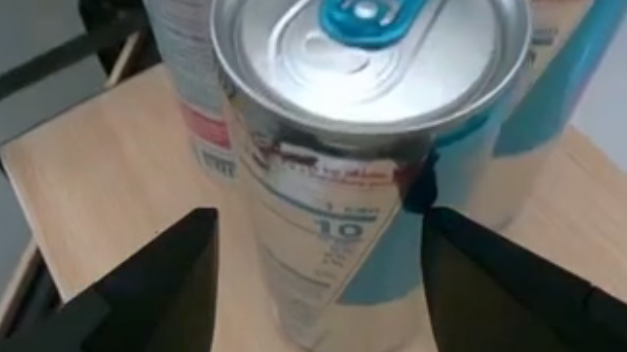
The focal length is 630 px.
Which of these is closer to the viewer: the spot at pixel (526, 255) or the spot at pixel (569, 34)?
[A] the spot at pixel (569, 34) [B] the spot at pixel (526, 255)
B
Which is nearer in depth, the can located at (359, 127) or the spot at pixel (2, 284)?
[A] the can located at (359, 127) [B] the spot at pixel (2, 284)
A
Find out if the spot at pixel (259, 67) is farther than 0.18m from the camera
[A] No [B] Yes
A
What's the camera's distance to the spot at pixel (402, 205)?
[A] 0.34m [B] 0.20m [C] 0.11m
C
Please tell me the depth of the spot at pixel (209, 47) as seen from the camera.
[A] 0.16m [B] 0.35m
A
